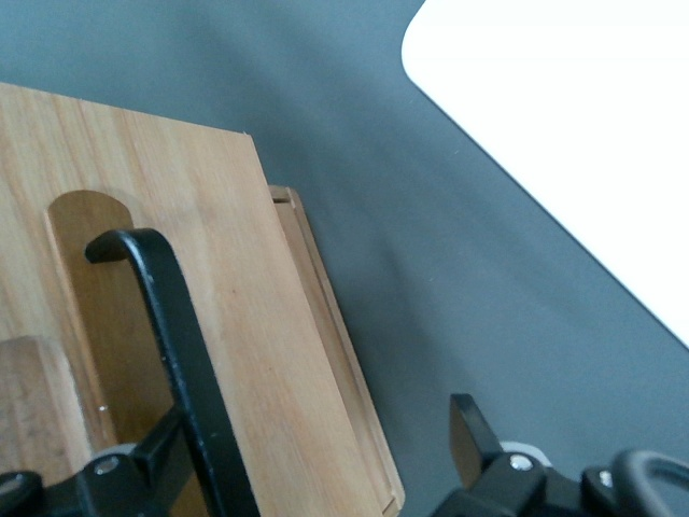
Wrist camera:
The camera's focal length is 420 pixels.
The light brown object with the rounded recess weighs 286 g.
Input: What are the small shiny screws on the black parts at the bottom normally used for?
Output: Fastening parts together
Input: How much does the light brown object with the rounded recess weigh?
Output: 286 g
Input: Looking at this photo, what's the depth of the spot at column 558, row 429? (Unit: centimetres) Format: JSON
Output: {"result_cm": 32.7}
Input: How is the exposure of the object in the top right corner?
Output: It is overexposed and looks almost pure white.
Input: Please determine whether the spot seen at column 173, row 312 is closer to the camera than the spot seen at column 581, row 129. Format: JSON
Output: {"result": true}
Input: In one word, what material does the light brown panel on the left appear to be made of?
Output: Wood
